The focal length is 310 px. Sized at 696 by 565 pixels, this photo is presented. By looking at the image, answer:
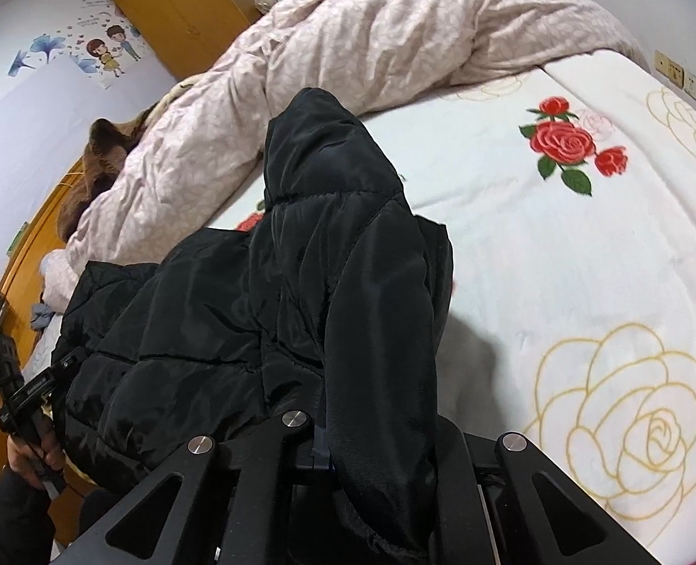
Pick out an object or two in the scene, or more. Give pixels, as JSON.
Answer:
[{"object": "cartoon wall stickers", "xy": [106, 50]}, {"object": "orange wardrobe", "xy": [186, 3]}]

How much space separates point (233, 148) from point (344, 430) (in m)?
0.619

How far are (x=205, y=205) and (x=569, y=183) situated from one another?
0.637 meters

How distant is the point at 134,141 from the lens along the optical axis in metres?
0.701

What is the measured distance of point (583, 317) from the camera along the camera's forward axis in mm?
194

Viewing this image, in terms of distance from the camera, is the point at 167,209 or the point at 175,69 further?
the point at 175,69

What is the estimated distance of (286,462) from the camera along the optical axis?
67 millimetres

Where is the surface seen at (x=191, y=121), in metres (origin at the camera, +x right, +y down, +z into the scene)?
(-0.322, -0.328, 0.504)

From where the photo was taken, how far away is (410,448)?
6.7 centimetres

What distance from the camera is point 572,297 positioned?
0.678ft

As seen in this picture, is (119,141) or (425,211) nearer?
(425,211)

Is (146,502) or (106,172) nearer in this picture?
(146,502)

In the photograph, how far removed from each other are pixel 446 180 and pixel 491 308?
184 mm

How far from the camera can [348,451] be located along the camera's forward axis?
0.224ft

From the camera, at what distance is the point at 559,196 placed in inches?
10.07

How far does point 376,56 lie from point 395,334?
532 mm

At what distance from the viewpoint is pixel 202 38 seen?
5.137 feet

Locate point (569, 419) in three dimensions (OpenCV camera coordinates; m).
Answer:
(0.162, 0.101, 0.164)
